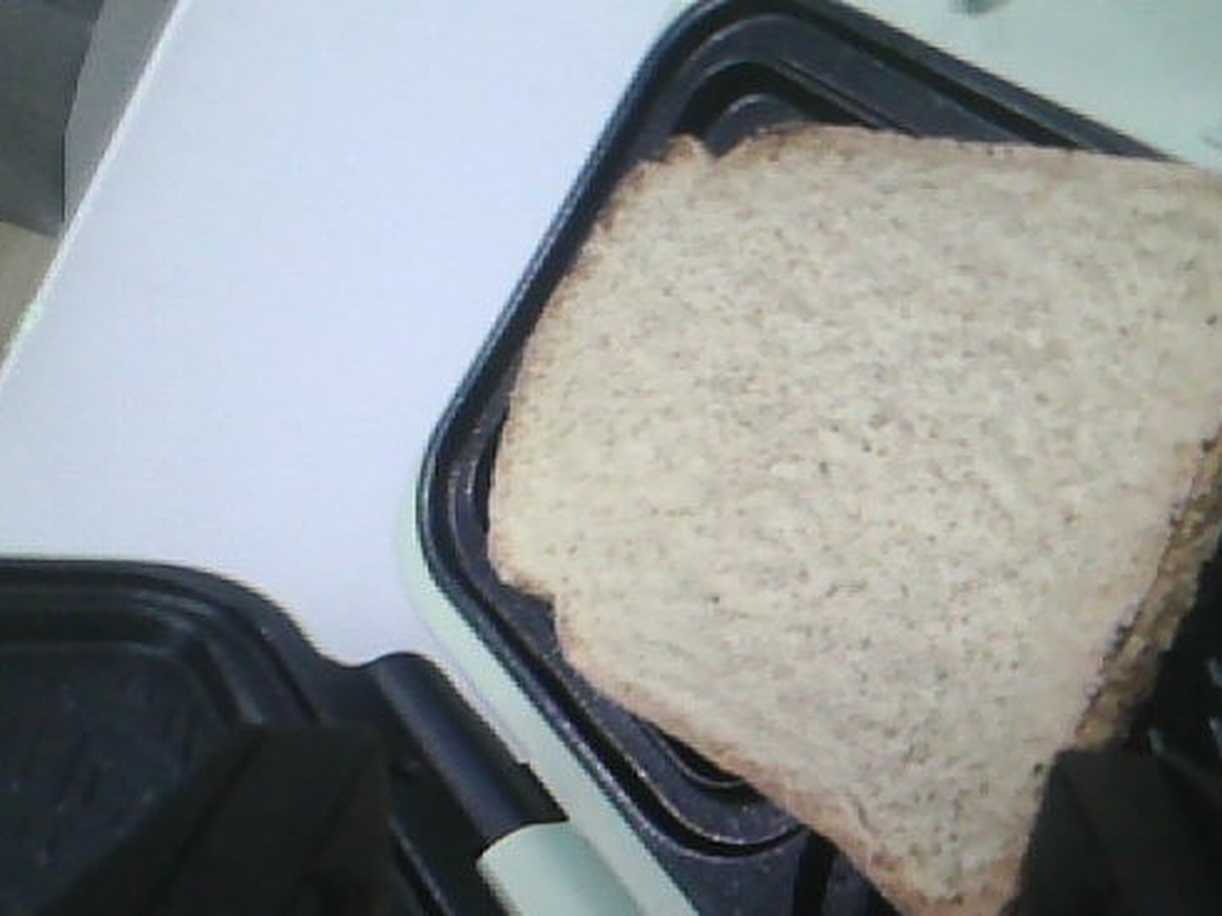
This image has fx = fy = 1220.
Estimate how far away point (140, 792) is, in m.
0.19
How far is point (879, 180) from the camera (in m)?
0.19
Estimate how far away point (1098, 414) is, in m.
0.16
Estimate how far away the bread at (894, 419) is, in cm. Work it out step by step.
Real span ≈ 10.1 cm
Opposite edges: (697, 748), (1055, 151)
Span in pixels = √((1055 - 697)² + (748 - 151)²) = 696 px
Depth = focal length × real span / span in pixels = 1220 × 10.1 / 696 = 17.7 cm
